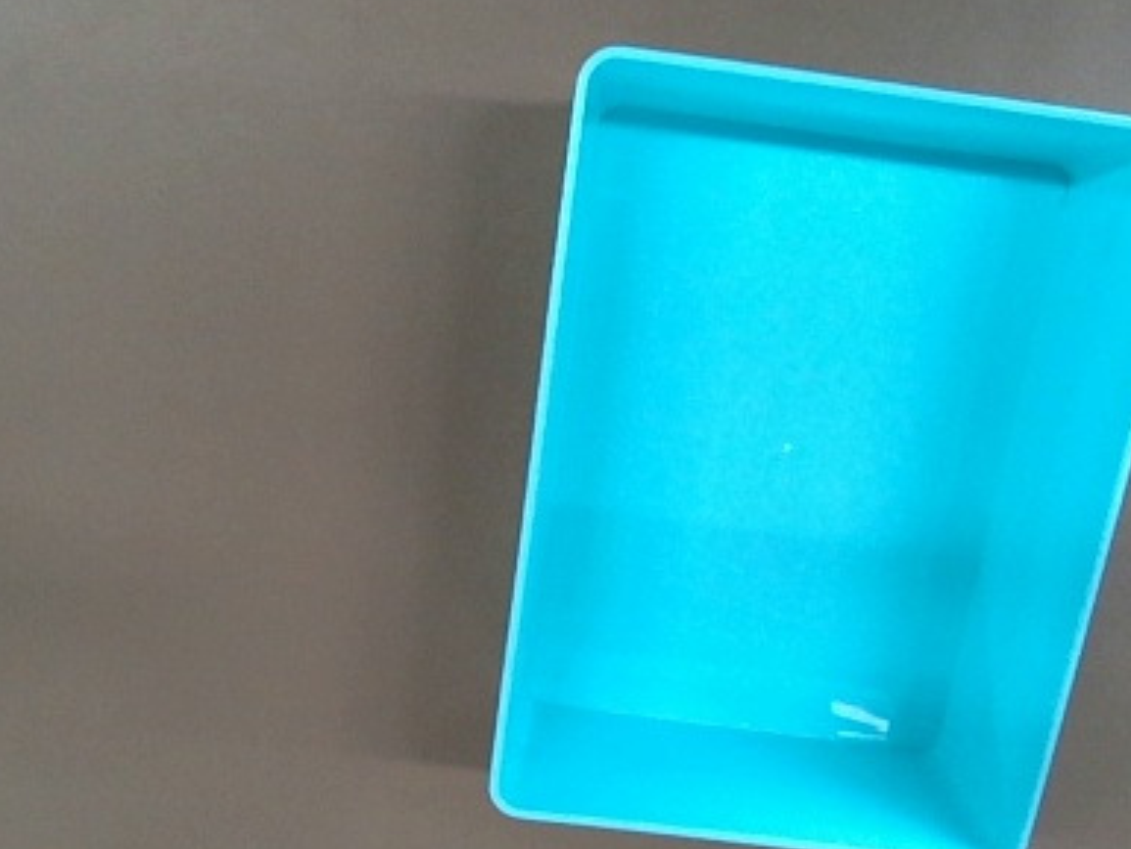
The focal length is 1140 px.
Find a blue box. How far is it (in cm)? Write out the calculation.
Position in the image: (856, 321)
Edge pixels: (536, 428), (1119, 501)
Span in pixels = √((1119 − 536)² + (501 − 428)²) = 588 px
Physical span ≈ 25.9 cm
Depth = focal length × physical span ÷ span in pixels = 1140 × 25.9 ÷ 588 = 50.2 cm
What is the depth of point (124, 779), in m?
0.618
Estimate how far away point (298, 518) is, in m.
0.575
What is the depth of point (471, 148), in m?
0.524
